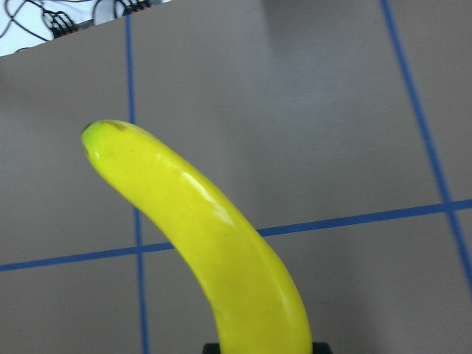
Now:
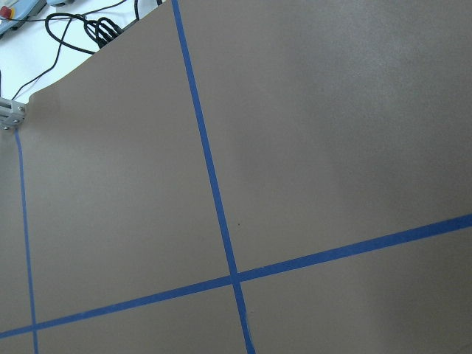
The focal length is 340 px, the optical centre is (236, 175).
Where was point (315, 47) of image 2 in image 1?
[180, 88]
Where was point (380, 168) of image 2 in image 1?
hidden
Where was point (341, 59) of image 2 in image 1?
[194, 101]
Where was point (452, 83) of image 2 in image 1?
[252, 136]
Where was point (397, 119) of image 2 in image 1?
[217, 151]
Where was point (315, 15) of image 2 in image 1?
[185, 66]
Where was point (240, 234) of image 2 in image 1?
[92, 212]
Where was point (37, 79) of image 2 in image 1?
out of view
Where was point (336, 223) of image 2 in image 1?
hidden
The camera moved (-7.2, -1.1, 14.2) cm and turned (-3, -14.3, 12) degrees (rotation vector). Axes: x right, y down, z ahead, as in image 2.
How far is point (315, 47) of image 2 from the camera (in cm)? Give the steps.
Same point in image 1: (180, 88)
Lens distortion: small
With the camera's turn undone = (180, 88) rotated by (3, 14.3, -12) degrees = (246, 75)
Shift in x = 246 - 315 = -69 px
Pixels from centre = 246 - 236 = 10 px
Depth = (focal length × move right - pixels from centre × move ahead) / shift = (340 × (-7.2) - 10 × 14.2) / (-69) = (-2448 - 142) / (-69) = -2590 / (-69) = 37.5 cm
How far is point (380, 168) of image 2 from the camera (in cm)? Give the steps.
Same point in image 1: hidden, so can't triangulate
Estimated depth ≈ 32.4 cm
